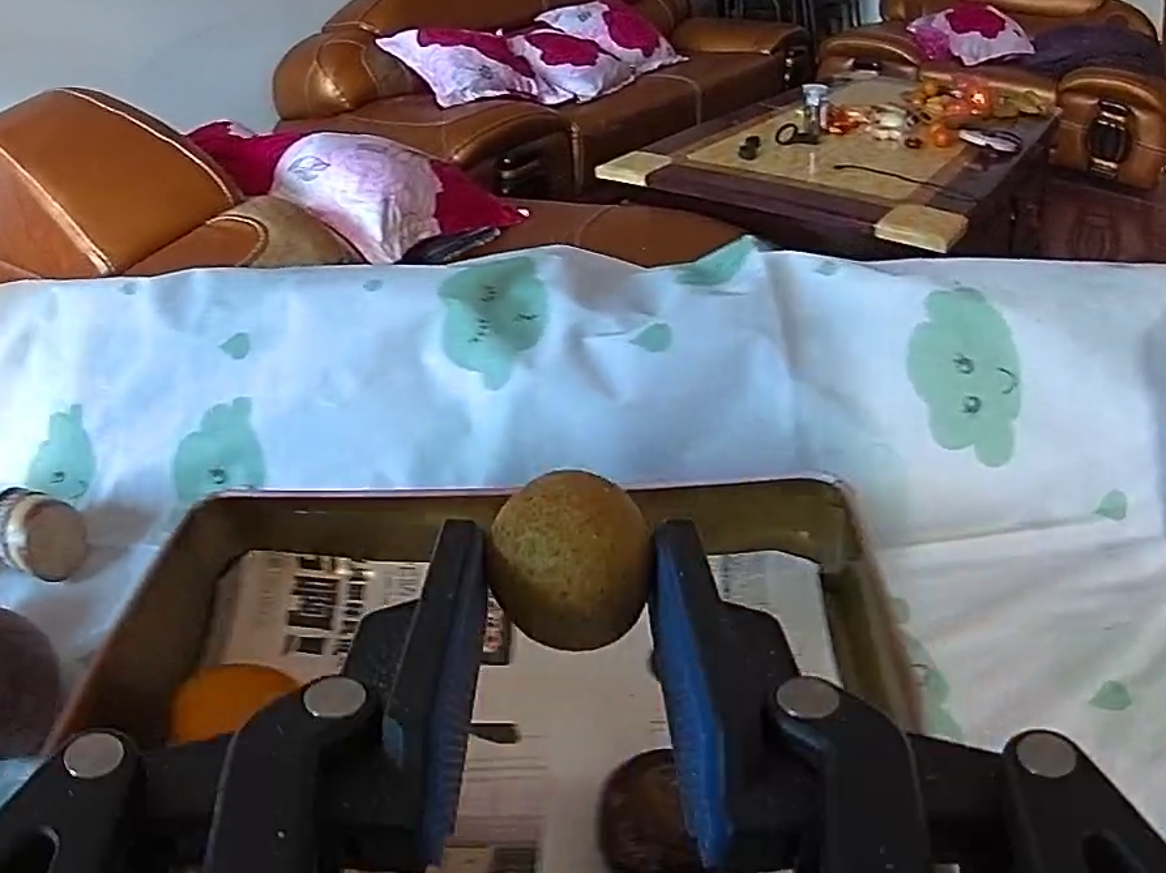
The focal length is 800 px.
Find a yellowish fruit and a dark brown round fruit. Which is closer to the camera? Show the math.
Yellowish fruit: pixel (568, 548), depth ≈ 11.4 cm
Dark brown round fruit: pixel (649, 850), depth ≈ 14.7 cm
Depths: 11.4 < 14.7
Answer: yellowish fruit
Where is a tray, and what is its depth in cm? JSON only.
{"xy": [156, 643], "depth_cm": 19.8}
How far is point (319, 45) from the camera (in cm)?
245.5
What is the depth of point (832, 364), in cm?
27.0
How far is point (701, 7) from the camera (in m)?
4.038
